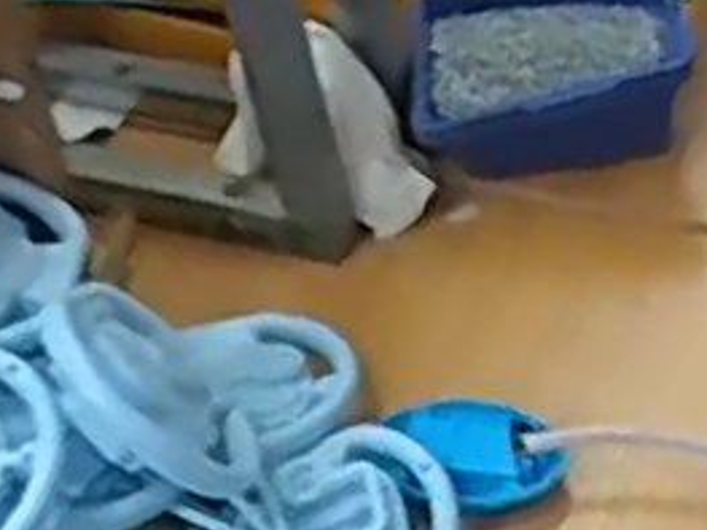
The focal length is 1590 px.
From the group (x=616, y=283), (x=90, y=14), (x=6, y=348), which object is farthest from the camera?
(x=90, y=14)

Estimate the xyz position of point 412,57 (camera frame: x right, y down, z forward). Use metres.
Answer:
(0.028, -0.098, 0.755)

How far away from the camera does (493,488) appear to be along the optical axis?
63.8 cm

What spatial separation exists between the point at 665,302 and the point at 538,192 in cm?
8.0

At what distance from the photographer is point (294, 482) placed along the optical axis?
2.078ft

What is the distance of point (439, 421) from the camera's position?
25.89 inches

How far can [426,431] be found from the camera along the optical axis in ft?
2.157

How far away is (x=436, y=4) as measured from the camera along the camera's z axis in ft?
2.601

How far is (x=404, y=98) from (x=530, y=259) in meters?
0.099

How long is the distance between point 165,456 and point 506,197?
0.249 metres

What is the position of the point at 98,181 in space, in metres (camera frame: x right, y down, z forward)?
(-0.123, -0.041, 0.795)

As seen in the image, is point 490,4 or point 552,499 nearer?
point 552,499

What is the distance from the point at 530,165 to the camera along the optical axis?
0.750 metres

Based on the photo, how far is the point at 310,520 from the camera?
24.40 inches

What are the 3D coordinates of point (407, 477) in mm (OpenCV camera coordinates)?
(22, 84, 639)

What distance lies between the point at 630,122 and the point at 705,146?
72mm

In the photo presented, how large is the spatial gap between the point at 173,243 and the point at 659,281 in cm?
23.7

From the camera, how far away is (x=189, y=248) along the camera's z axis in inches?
31.22

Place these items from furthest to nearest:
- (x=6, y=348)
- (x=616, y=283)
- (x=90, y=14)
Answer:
1. (x=90, y=14)
2. (x=616, y=283)
3. (x=6, y=348)

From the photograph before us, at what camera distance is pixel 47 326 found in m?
0.581

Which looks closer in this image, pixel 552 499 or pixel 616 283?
pixel 552 499
